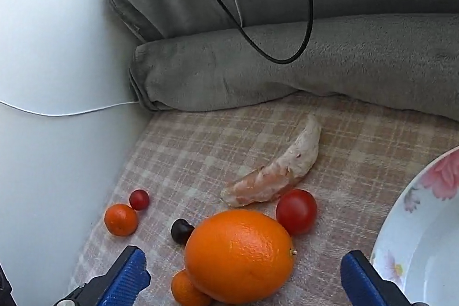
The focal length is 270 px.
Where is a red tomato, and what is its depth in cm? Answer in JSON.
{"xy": [296, 212], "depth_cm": 18.5}
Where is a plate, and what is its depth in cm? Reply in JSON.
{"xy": [438, 182], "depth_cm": 13.4}
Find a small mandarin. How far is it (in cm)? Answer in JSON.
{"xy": [188, 292], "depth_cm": 19.3}
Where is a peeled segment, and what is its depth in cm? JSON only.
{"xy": [279, 173], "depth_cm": 21.1}
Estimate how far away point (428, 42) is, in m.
0.140
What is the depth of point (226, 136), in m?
0.297
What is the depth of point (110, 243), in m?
0.318
